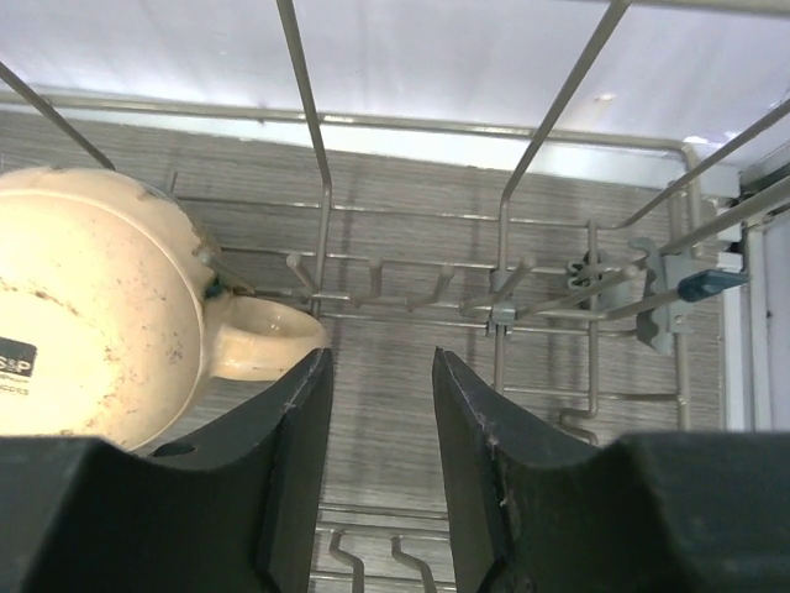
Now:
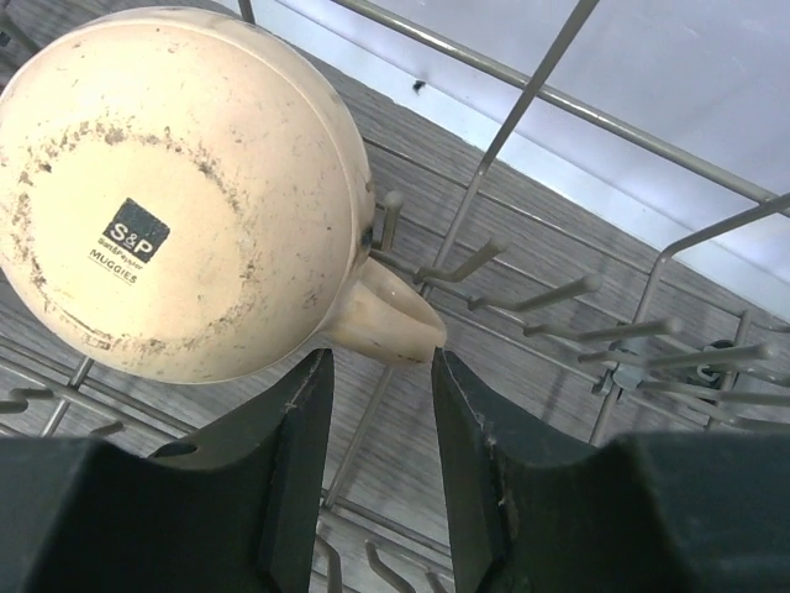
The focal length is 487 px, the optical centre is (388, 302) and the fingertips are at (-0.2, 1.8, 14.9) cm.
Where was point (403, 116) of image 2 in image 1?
[253, 148]
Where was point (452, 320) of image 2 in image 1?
[344, 321]
